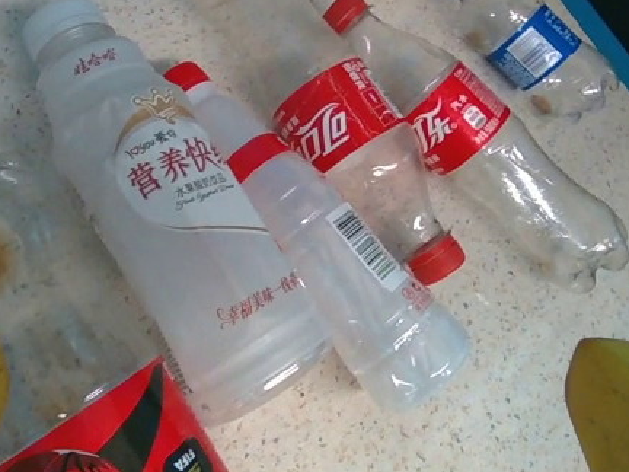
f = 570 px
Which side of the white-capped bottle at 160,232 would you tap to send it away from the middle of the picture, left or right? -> Right
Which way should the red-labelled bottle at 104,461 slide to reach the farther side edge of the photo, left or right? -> Right
